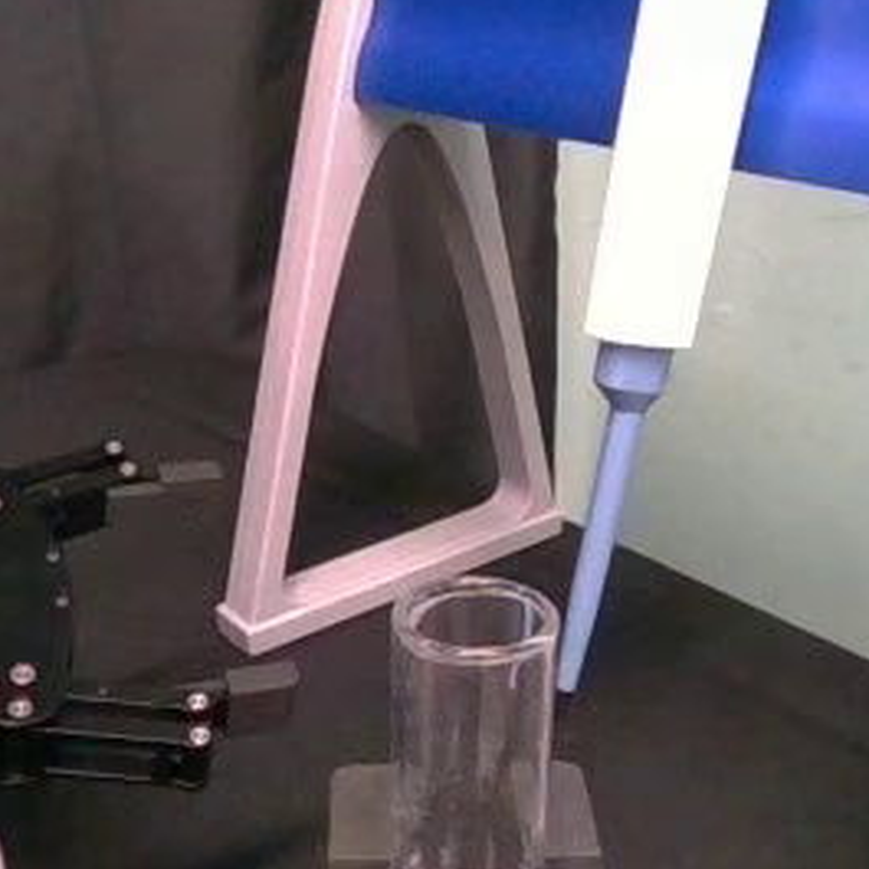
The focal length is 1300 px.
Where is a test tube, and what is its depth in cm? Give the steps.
Position in the image: (480, 637)
Endpoints: (395, 821), (542, 821)
Apparent size = 542 - 395 = 147 px
True size ≈ 1.6 cm
Depth = focal length × true size / apparent size = 1300 × 1.6 / 147 = 14.1 cm
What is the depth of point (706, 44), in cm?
30.4
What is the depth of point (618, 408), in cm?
33.8
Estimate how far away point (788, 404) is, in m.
0.840
